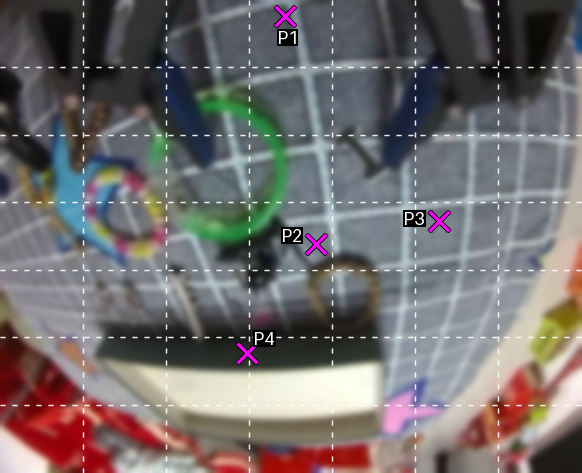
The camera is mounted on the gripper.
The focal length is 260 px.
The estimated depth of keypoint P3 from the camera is 13.9 centimetres.
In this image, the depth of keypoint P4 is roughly 18.3 centimetres.
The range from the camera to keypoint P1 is 9.2 centimetres.
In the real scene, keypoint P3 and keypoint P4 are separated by 16.1 centimetres, point to point.
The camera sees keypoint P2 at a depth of 15.3 centimetres.
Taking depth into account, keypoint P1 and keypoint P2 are 12.5 centimetres apart.
